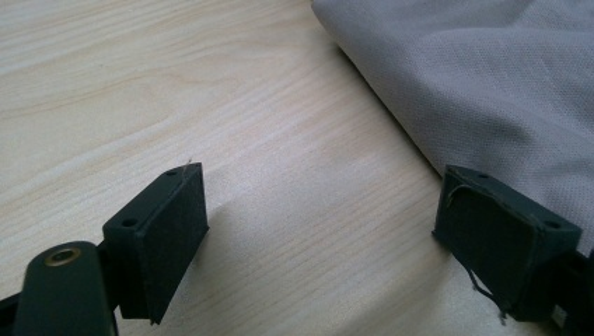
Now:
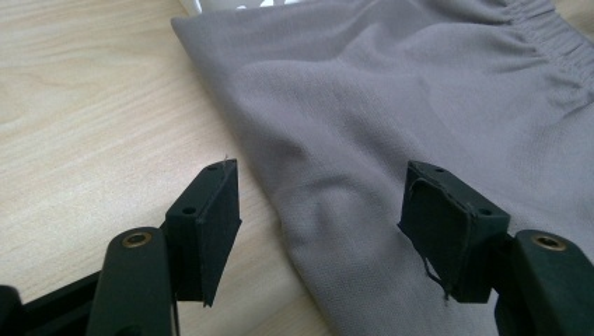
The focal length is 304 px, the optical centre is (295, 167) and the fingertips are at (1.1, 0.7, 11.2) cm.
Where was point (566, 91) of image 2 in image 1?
out of view
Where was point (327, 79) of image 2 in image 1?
[533, 42]
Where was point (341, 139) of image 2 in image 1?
[558, 115]
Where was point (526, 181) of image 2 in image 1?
out of view
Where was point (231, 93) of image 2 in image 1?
[411, 69]
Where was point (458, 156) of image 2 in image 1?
out of view
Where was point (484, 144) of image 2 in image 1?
out of view
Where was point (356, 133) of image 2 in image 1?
[580, 107]
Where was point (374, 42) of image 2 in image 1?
[565, 1]
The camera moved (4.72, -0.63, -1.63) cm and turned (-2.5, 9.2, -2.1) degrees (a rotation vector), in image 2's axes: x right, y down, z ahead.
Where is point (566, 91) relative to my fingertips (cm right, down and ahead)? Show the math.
Same point in image 1: out of view, so can't triangulate
Estimated depth ≈ 16.1 cm
Right of the camera ≈ 14.5 cm
Down from the camera ≈ -4.1 cm
From the fingertips = (right, down, depth) - fingertips = (14.5, -4.1, 16.1) - (1.1, 0.7, 11.2) = (13.4, -4.8, 4.9) cm
Is that point where the fingertips would close? no
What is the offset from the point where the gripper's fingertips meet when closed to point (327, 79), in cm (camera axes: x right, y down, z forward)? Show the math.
Same point in image 1: (533, 42)
Lens distortion: small
Corrected for the turn = (533, 42) rotated by (2.5, -9.2, 2.1) degrees = (470, 47)
Disparity in x = 470 - 327 = 143 px
Pixels from centre = 470 - 295 = 175 px
Depth = (focal length × move right - pixels from centre × move ahead) / disparity = (304 × 4.72 - 175 × (-1.63)) / 143 = (1434.88 - (-285.25)) / 143 = 1720.13 / 143 = 12.0 cm
Right of the camera = (x - centre x) × depth / focal length = (327 - 295) × 12.0 / 304 = 1.3 cm
Down from the camera = (y - centre y) × depth / focal length = (79 - 167) × 12.0 / 304 = -3.5 cm
From the fingertips = (right, down, depth) - fingertips = (1.3, -3.5, 12.0) - (1.1, 0.7, 11.2) = (0.2, -4.2, 0.8) cm
Is that point where the fingertips would close? no
